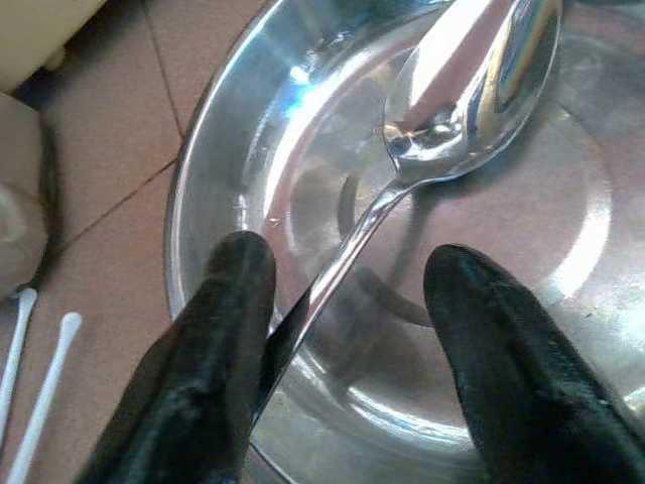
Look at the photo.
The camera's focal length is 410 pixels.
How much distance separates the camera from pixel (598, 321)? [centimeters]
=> 10 cm.
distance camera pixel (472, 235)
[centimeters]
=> 12 cm.
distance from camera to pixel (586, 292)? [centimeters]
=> 10 cm.
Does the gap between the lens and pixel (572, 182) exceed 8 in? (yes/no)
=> No.
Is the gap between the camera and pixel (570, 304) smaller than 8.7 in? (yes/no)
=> Yes.
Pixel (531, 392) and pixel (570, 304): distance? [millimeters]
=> 53 mm.
